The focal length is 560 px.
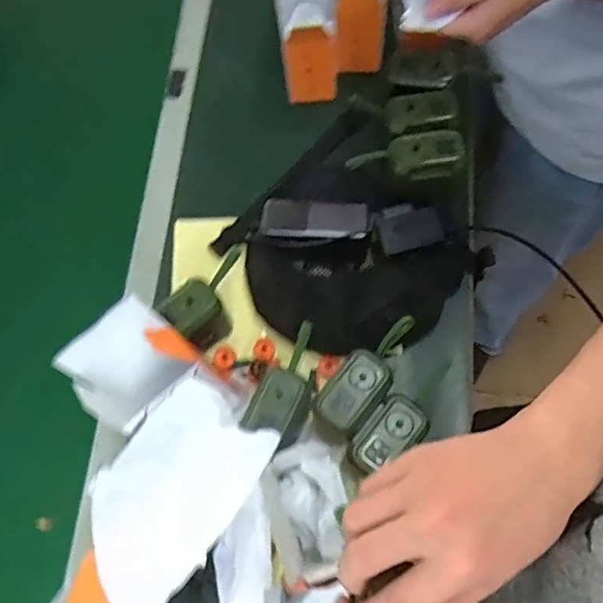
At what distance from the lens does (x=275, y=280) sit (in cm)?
67.6

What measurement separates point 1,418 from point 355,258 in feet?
1.915

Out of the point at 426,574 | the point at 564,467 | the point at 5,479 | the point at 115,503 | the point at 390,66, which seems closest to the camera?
the point at 426,574

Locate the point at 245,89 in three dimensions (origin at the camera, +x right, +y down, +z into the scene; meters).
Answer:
(-0.078, -0.294, 0.784)

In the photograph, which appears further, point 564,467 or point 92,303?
point 92,303

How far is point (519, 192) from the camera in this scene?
2.506 feet

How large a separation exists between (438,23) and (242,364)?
0.419m

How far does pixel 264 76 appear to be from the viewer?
0.804m

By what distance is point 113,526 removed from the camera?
494 millimetres

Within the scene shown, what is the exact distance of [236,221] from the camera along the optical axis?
741mm

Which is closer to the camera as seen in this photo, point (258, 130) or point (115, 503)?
point (115, 503)

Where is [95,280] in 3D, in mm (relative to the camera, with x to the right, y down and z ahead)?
(-376, -38, 1035)

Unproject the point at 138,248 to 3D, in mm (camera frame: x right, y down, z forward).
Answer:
(-217, -70, 755)

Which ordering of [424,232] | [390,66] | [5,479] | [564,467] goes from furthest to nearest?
1. [5,479]
2. [390,66]
3. [424,232]
4. [564,467]

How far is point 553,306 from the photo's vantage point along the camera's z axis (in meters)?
1.415

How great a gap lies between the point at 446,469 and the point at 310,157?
0.501 meters

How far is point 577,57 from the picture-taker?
0.591 metres

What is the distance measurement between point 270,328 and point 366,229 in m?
0.165

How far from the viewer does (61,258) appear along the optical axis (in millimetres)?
1008

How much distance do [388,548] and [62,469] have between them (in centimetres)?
73.4

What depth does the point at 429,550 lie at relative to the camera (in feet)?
0.871

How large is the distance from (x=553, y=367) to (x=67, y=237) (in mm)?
1179

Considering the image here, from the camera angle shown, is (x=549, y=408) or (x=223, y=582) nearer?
(x=549, y=408)
